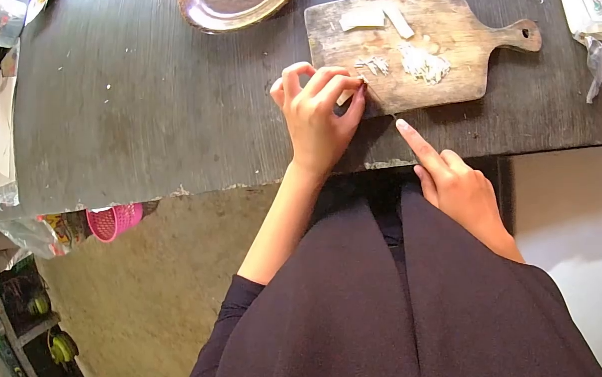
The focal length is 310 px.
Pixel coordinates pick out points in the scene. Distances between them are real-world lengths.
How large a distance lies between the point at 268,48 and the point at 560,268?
2.046 feet

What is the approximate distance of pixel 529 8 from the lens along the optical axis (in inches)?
11.71

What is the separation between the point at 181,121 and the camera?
42.2cm

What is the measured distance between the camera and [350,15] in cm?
34.1

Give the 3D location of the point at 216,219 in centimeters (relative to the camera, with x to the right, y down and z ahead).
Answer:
(-43.4, 15.4, 153.7)

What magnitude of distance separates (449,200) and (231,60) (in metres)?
0.33

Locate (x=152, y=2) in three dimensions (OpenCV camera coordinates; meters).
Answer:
(-0.272, -0.302, 0.412)

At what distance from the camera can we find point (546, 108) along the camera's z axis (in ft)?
1.03

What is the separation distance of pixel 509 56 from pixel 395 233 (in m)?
0.29

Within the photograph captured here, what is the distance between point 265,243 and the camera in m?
0.37

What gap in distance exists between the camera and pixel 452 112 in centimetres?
34.6

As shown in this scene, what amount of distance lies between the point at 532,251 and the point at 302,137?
0.46m

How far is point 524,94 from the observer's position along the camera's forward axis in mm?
319

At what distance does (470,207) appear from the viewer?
0.27 m

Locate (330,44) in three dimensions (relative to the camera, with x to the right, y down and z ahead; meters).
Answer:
(0.031, -0.177, 0.351)

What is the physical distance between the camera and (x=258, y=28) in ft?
1.25

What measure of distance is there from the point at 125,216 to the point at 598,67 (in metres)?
1.77

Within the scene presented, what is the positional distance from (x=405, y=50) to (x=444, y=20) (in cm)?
7.0
